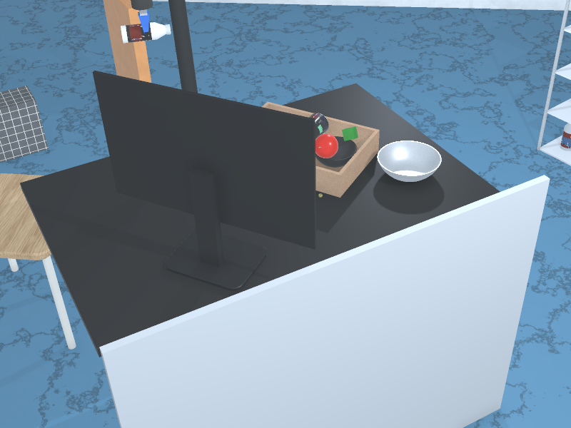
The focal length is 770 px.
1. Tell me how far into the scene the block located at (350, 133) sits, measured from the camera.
about 7.3 ft
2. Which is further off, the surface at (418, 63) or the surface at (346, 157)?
the surface at (418, 63)
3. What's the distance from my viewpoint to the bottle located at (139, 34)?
about 7.5 ft
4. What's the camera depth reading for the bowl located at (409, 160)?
about 7.4 ft
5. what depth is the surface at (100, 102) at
about 5.9 ft
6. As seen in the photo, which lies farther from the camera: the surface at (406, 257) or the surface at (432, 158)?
the surface at (432, 158)
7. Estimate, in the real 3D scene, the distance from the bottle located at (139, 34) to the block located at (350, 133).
about 2.3 ft
